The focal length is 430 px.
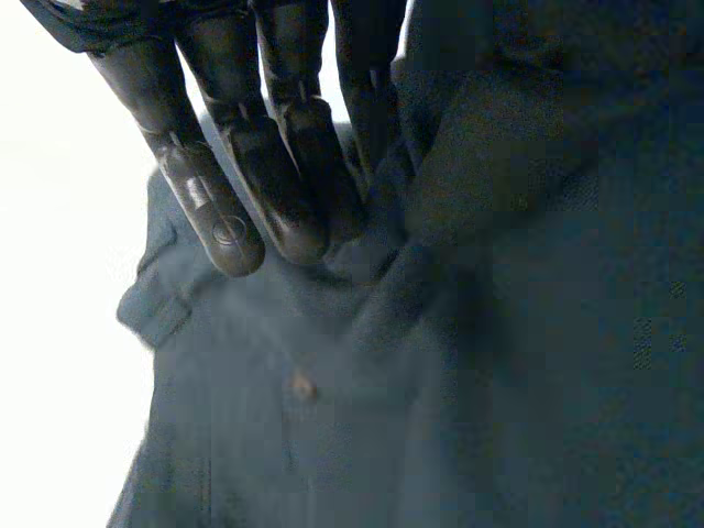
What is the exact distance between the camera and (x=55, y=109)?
48.7 cm

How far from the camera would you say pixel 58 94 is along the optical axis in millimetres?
481

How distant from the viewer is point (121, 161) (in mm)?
539

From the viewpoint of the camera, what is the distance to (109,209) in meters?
0.51

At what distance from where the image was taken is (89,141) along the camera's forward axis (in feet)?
1.69
